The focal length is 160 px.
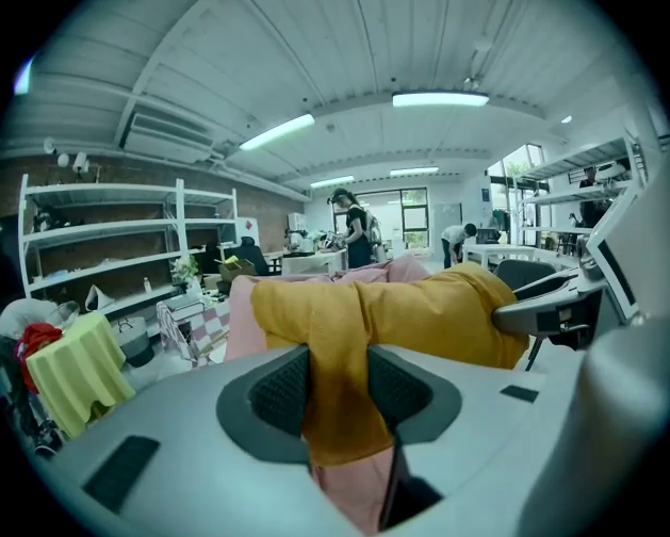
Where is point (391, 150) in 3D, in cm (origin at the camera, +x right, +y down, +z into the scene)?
(131.3, -274.6, 310.9)

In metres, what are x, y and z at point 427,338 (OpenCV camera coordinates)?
(0.069, 0.052, 0.104)

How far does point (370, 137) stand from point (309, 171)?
1843 millimetres

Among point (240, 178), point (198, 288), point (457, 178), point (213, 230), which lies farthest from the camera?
point (457, 178)

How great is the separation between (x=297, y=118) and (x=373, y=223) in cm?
165.4

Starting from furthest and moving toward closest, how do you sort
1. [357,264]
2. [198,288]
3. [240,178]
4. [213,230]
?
[240,178]
[213,230]
[357,264]
[198,288]

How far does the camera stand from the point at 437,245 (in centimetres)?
444.1

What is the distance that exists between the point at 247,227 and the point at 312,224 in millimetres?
2373

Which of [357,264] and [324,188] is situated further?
[324,188]

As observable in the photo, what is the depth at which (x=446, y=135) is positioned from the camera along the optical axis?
2238mm

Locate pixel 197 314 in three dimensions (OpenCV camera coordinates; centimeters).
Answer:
(-69.4, 23.8, 65.5)

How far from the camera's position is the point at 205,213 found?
242.1 centimetres

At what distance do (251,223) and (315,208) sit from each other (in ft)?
7.770

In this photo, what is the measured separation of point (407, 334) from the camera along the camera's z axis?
105mm

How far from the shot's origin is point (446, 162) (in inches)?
121.90

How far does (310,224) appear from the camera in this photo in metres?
4.913

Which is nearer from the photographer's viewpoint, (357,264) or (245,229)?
(357,264)

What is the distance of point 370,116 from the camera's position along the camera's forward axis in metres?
1.969

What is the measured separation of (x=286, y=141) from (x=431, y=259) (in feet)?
16.346

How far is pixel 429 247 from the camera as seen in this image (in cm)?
455.5

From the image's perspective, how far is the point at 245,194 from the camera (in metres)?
3.327

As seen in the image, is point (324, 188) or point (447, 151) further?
point (324, 188)

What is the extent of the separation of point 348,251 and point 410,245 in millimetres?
3609
